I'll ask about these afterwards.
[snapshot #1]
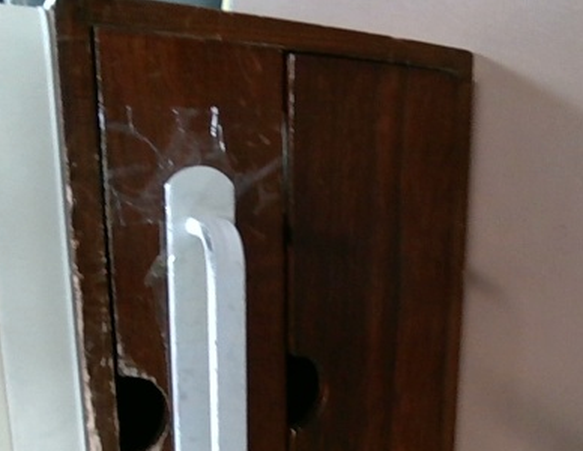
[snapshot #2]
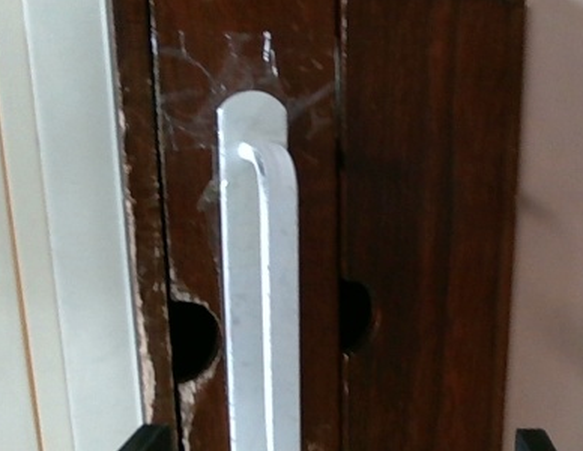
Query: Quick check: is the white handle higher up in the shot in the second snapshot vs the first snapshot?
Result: Yes
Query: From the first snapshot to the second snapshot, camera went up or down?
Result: Down
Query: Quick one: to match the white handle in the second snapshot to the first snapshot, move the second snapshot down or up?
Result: Down
